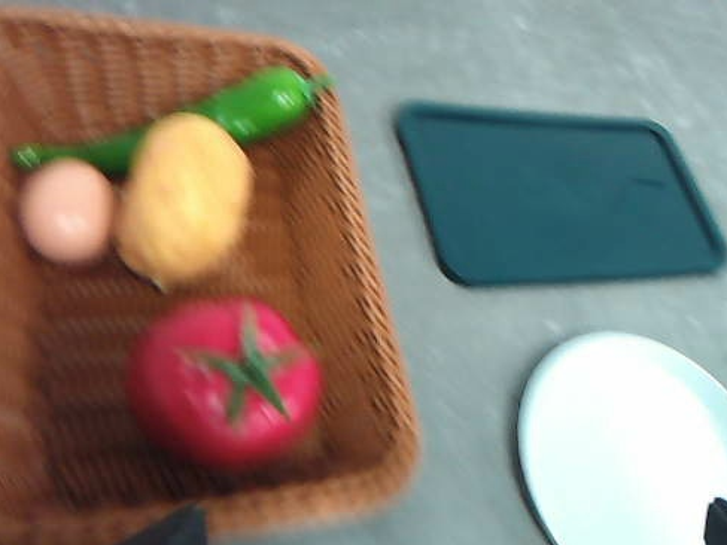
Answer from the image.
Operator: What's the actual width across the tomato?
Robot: 8.0 cm.
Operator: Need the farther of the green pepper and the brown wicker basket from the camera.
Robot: The green pepper.
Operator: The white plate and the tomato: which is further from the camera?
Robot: The white plate.
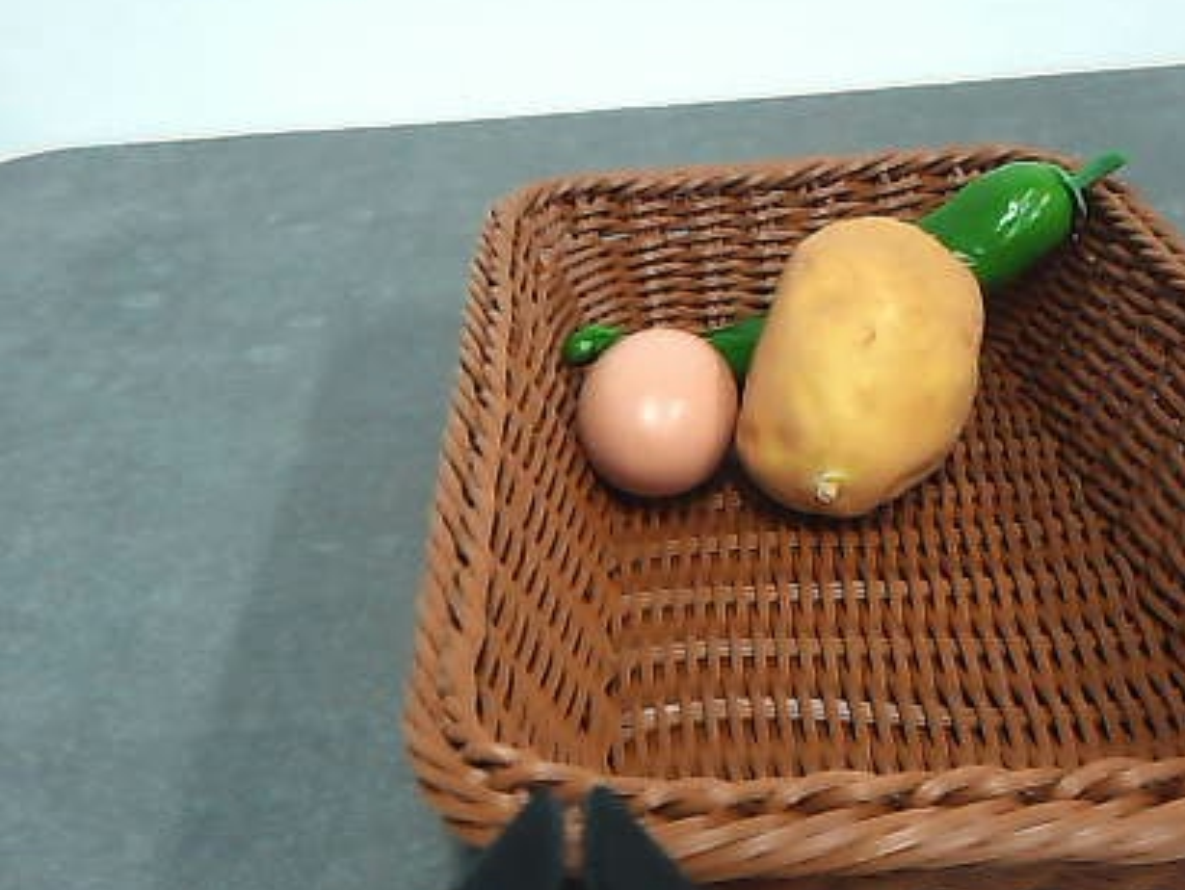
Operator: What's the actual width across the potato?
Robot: 5.3 cm.
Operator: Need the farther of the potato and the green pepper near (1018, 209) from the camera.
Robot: The green pepper.
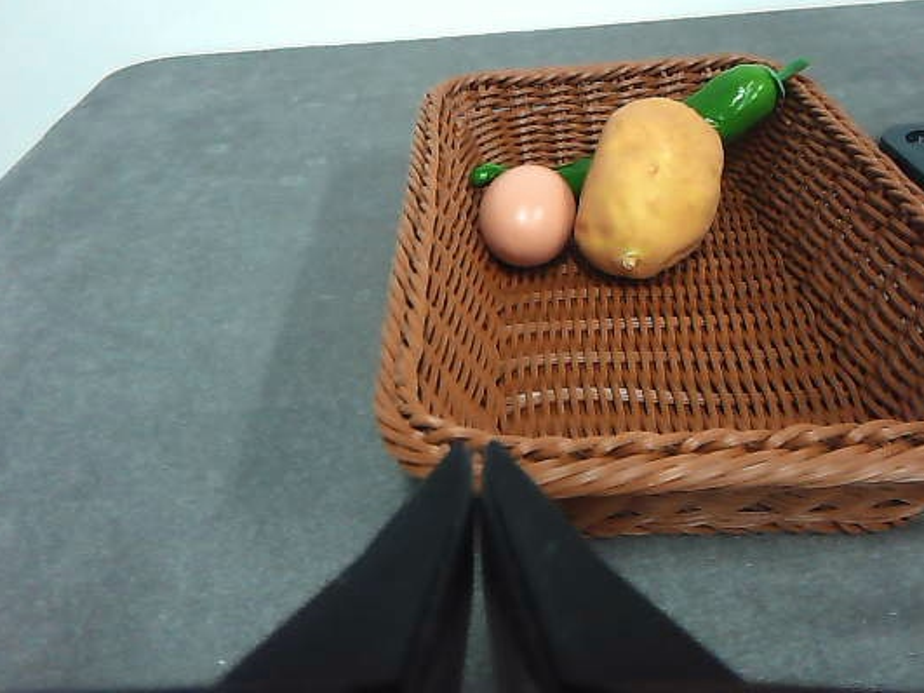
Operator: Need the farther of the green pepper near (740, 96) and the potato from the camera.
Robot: The green pepper.
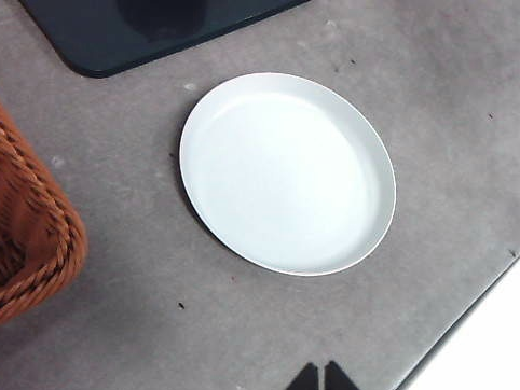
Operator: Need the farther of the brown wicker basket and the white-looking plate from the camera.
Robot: The white-looking plate.
